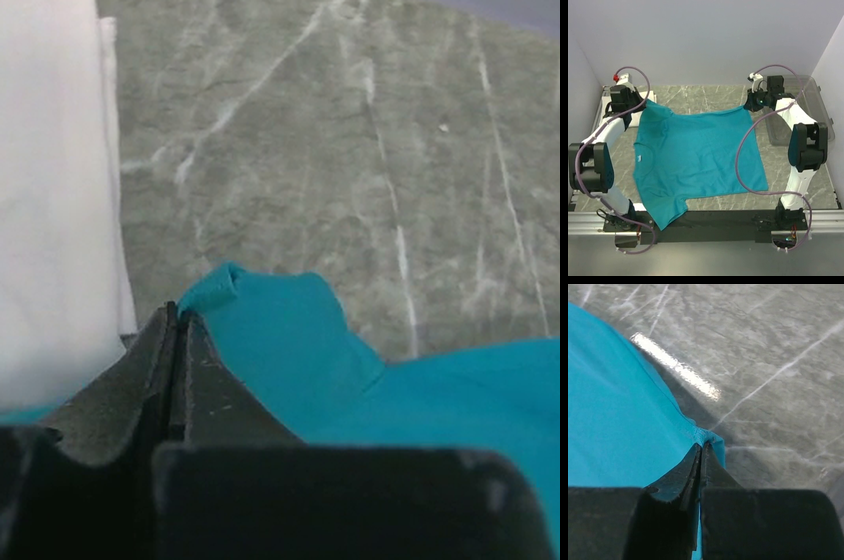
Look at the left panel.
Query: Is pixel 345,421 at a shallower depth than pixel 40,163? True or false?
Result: False
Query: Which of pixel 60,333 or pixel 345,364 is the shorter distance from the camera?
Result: pixel 60,333
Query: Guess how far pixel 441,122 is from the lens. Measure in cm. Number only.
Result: 41.7
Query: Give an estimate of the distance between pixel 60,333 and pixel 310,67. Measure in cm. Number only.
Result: 22.2
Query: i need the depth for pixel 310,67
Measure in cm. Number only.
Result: 37.5
